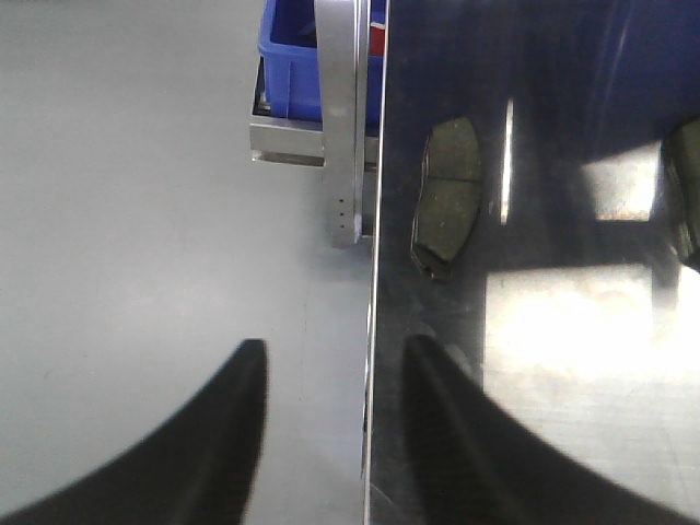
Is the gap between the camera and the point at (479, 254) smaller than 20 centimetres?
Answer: no
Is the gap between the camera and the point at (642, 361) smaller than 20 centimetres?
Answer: no
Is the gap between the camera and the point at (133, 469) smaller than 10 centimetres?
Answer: yes
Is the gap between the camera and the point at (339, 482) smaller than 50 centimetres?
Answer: no
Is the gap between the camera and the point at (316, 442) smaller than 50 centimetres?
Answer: no
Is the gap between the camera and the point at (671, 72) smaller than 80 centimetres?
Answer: yes
